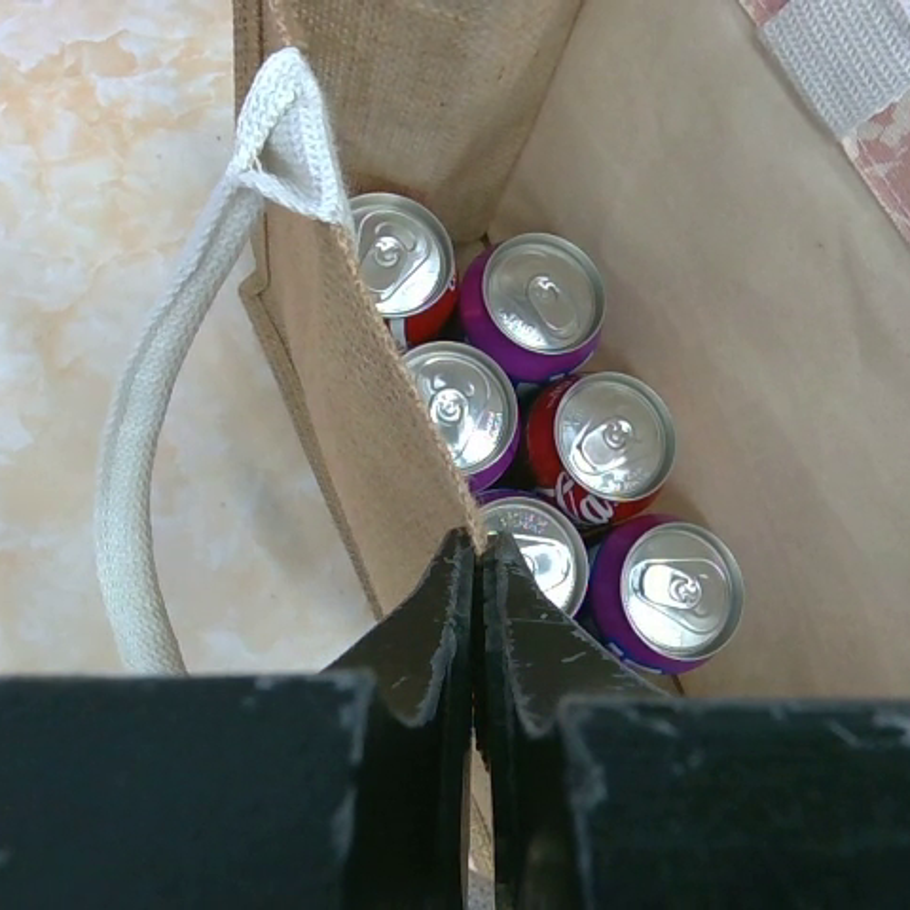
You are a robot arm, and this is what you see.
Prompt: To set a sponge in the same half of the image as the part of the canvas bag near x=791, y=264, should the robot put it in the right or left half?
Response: right

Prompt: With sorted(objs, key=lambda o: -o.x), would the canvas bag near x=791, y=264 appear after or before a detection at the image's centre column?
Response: before

